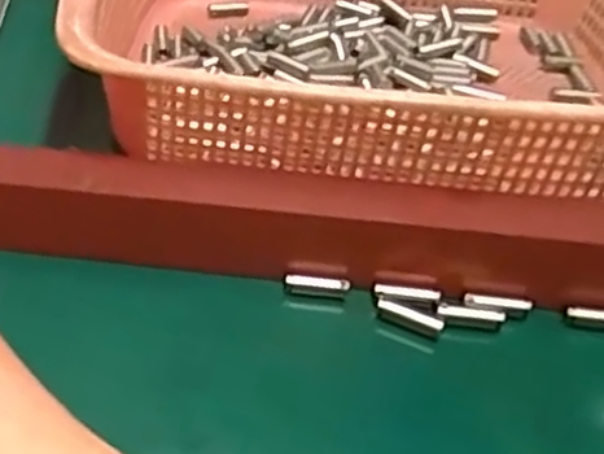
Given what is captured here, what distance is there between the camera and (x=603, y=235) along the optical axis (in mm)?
343

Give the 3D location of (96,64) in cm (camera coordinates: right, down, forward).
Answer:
(-8.2, -6.5, 33.0)

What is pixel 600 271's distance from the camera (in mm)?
353

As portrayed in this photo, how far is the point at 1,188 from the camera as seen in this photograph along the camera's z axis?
327mm

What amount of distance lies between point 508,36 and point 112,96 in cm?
26.5

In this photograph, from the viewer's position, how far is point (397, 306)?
347 millimetres

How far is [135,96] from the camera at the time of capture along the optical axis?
13.79 inches

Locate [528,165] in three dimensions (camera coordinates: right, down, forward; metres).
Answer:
(0.092, -0.027, 0.373)

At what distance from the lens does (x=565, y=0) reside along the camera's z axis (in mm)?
510

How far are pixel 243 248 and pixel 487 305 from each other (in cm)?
9.8

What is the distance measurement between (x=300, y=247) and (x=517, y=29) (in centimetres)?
25.3

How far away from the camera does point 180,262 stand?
0.353 metres

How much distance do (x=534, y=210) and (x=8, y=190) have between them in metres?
0.207

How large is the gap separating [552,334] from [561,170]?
0.222 feet

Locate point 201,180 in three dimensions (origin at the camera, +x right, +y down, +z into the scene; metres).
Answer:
(-0.041, -0.019, 0.340)

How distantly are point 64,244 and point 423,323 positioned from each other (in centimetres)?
14.7

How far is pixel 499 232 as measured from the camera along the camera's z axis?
34.1 centimetres

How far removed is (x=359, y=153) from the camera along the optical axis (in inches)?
14.73
